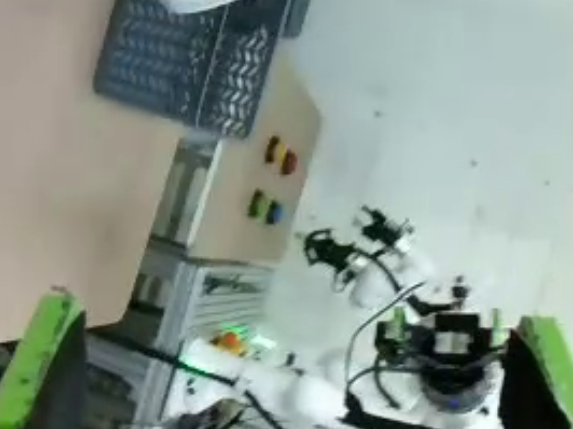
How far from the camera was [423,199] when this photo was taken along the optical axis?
10.043ft

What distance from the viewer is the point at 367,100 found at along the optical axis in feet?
10.209

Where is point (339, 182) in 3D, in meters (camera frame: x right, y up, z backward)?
(0.213, 0.128, -3.145)

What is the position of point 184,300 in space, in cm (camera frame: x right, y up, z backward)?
(-25.4, -21.8, -194.0)

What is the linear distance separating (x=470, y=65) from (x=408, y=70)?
9.93 inches

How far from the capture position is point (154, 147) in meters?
1.021

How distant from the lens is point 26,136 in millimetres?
710

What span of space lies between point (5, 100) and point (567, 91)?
2664mm

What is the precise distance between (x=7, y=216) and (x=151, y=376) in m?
1.335

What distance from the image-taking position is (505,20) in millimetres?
2939

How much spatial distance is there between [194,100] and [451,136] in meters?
2.382

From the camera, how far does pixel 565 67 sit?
291.2 cm

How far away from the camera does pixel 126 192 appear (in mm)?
972

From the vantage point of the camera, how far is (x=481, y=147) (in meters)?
3.003

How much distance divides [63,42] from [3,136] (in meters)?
0.116

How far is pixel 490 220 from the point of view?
9.840 ft

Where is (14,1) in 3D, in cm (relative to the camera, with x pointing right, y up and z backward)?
(-23.4, 18.0, -62.3)

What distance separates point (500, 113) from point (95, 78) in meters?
2.431
